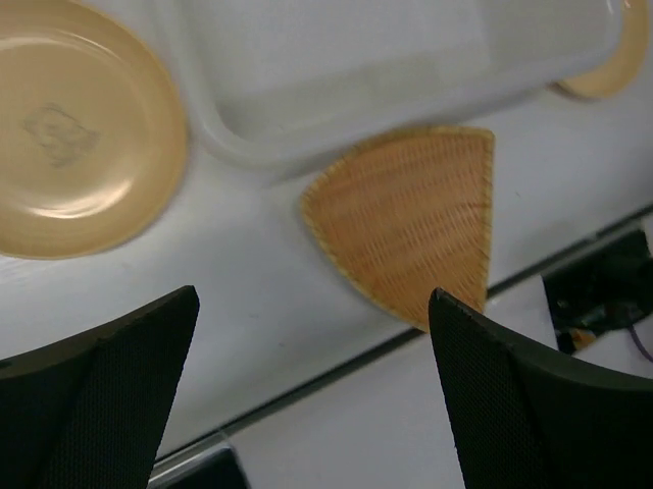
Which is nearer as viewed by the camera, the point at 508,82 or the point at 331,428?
the point at 508,82

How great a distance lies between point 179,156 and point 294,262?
5.59 inches

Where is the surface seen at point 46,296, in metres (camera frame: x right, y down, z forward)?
(-0.227, 0.040, 0.321)

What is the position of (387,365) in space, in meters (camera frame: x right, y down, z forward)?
(0.065, 0.126, 0.431)

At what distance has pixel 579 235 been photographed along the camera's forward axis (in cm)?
53.0

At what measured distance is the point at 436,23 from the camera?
438 mm

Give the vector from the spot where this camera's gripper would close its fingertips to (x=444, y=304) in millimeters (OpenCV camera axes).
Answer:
(43, 1, -24)

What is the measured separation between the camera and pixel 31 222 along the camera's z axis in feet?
1.03

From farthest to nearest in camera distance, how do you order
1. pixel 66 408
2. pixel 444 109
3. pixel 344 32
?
1. pixel 344 32
2. pixel 444 109
3. pixel 66 408

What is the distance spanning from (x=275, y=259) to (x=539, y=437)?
1.082ft

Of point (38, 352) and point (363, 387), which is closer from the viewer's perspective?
point (38, 352)

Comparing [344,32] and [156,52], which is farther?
[344,32]

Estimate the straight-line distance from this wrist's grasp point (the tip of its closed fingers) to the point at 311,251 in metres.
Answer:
0.25

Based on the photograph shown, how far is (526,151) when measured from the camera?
1.615 ft

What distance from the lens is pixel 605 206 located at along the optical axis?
54.6cm

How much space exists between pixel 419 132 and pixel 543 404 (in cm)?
37.4

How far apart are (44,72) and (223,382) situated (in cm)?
30.0

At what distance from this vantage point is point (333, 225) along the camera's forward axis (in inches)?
15.23

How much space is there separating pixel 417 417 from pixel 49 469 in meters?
0.43

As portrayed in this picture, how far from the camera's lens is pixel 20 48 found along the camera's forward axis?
307 mm

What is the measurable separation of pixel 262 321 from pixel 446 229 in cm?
21.7

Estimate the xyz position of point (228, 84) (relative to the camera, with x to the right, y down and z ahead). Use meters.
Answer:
(-0.089, -0.149, 0.362)

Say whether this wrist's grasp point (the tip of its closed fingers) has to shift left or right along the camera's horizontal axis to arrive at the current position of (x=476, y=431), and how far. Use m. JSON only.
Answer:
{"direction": "right", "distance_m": 0.043}

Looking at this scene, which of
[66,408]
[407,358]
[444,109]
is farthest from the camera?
[407,358]

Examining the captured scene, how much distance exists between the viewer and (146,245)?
1.135 feet

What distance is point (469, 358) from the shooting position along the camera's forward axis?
0.10m

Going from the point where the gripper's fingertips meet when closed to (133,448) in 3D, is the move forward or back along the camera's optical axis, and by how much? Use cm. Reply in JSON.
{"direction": "back", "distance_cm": 4.9}
